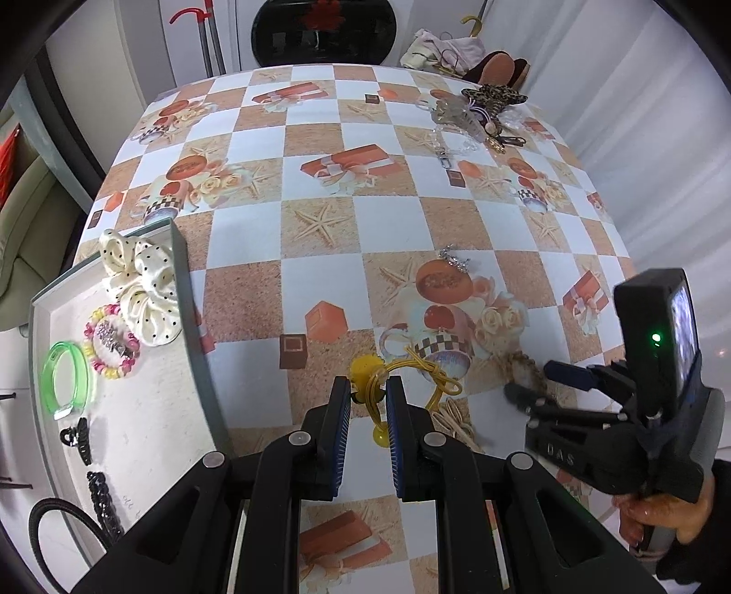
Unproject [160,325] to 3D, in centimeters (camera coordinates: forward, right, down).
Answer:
(17.2, -15.9, 1.0)

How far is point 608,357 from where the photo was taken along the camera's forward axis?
24.3cm

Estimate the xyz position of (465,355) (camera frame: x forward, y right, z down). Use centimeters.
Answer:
(21.6, 7.8, 3.5)

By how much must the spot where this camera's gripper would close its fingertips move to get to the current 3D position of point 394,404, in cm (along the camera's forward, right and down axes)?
(-3.3, 0.9, -0.2)

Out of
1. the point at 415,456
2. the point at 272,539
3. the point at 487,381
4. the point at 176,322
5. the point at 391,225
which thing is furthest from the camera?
the point at 391,225

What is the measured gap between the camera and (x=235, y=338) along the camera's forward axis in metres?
0.194

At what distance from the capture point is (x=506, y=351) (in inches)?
8.79

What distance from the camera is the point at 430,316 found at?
22.3 cm

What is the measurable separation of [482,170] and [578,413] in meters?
0.291

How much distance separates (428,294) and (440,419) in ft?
0.330

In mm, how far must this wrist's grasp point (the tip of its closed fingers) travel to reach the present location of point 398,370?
77

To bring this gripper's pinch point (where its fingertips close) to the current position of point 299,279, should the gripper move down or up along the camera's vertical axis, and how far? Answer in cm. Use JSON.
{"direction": "up", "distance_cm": 6.1}

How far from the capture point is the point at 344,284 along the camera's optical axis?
0.722 feet

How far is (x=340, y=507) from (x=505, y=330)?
19.9cm

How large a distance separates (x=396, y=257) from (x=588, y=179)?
455 mm

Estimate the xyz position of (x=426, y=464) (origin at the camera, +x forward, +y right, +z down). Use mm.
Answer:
(72, 17, 44)

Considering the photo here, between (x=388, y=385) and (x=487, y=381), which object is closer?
(x=388, y=385)

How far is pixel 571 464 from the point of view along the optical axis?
0.105 meters

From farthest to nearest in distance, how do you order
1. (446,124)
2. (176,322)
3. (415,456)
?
1. (446,124)
2. (176,322)
3. (415,456)

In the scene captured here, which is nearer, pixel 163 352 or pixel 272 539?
pixel 272 539

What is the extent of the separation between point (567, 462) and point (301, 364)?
0.184 metres

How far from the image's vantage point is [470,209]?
0.269m

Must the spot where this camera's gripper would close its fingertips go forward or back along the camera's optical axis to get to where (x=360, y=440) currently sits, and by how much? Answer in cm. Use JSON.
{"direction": "forward", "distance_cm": 5.4}

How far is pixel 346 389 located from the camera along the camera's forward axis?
110 millimetres

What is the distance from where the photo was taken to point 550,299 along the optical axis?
0.251m

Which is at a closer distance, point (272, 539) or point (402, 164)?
point (272, 539)

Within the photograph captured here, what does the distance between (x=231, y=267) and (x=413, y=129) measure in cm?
27.4
